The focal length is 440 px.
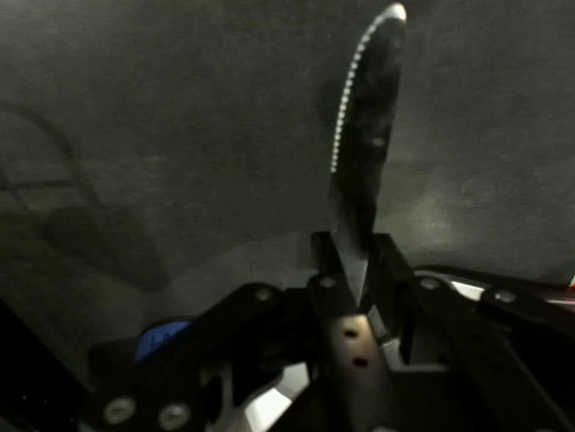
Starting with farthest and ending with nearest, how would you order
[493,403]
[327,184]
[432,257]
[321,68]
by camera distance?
[432,257]
[327,184]
[321,68]
[493,403]

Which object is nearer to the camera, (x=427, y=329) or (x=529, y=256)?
(x=427, y=329)

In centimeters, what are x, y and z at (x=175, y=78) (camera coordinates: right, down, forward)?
(-4.0, -4.9, 15.5)

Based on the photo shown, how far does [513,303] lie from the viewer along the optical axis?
0.117 m

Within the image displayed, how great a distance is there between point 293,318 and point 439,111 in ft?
0.348

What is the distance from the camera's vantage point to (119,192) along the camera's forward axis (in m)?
0.189

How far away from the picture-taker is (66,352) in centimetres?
27.5

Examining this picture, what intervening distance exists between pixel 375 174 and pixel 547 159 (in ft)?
0.326

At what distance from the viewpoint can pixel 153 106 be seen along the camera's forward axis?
162 millimetres

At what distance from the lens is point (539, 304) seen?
11.8cm

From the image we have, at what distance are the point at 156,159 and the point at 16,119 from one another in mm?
52

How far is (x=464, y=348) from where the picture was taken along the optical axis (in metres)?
0.093

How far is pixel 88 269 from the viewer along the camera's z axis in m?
0.223

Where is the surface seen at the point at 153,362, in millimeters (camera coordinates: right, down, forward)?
(-28, 31, 92)

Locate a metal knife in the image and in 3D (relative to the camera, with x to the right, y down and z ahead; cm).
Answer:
(370,108), at (2.4, -3.2, 13.0)

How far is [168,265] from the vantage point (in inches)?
8.86

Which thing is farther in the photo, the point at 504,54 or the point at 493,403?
the point at 504,54
